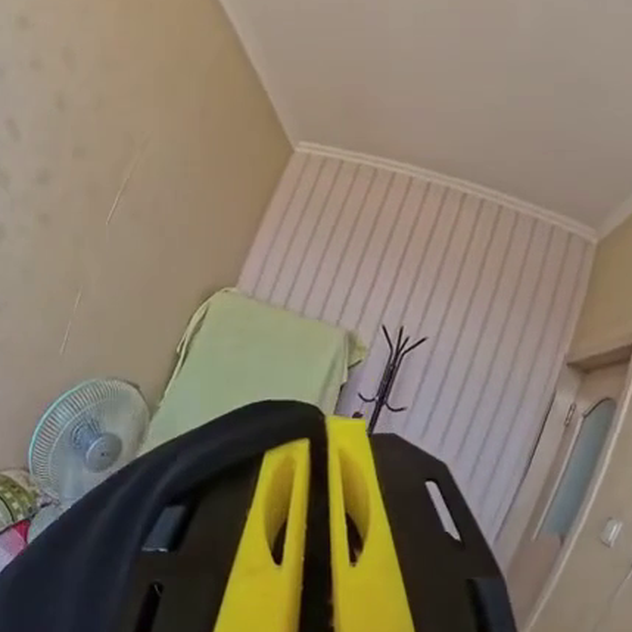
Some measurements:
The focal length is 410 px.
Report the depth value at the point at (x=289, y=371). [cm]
320.9 centimetres
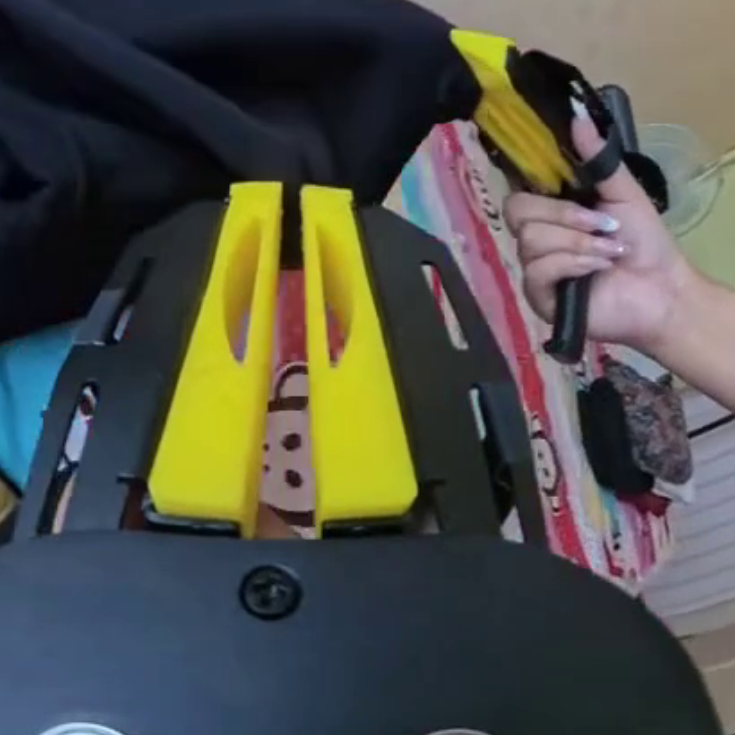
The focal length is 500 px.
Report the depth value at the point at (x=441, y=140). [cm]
173.7 centimetres
